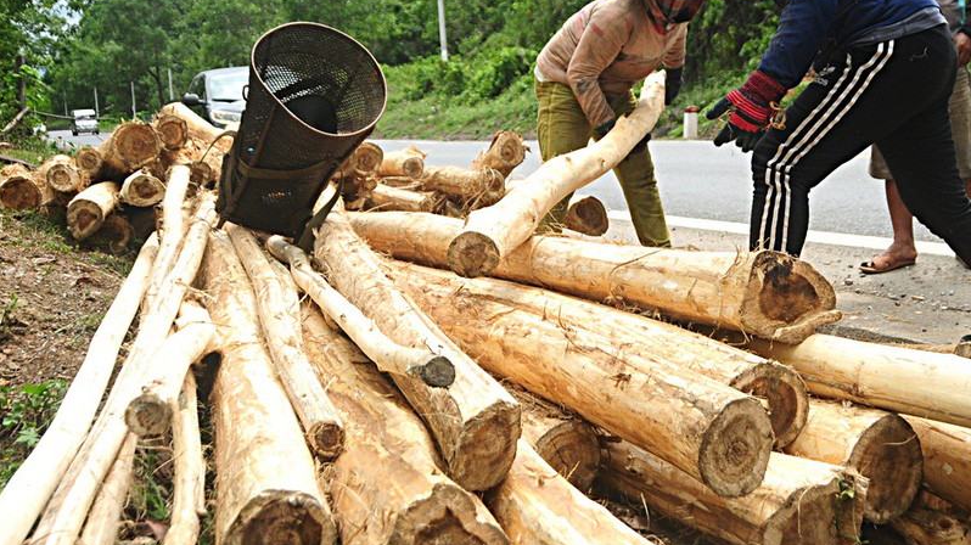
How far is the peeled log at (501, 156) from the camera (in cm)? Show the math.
Edges: (472, 166), (530, 149)
Real size ~ 37.2 cm
Size in pixels = sqrt((530 - 472)**2 + (166 - 149)**2) = 60 px
Focal length ~ 890 px
Distance = focal length * real size / size in pixels = 890 * 37.2 / 60 = 551.8 cm
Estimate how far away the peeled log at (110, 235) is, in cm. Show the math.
Edges: (82, 241), (132, 240)
Real size ~ 34.3 cm
Size in pixels = sqrt((132 - 82)**2 + (241 - 240)**2) = 50 px
Distance = focal length * real size / size in pixels = 890 * 34.3 / 50 = 610.5 cm
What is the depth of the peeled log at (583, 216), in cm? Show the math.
Edges: (563, 221), (609, 221)
Real size ~ 25.3 cm
Size in pixels = 609 - 563 = 46 px
Distance = focal length * real size / size in pixels = 890 * 25.3 / 46 = 489.5 cm
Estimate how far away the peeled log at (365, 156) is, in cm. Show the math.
Edges: (342, 164), (381, 164)
Real size ~ 25.8 cm
Size in pixels = 381 - 342 = 39 px
Distance = focal length * real size / size in pixels = 890 * 25.8 / 39 = 588.8 cm
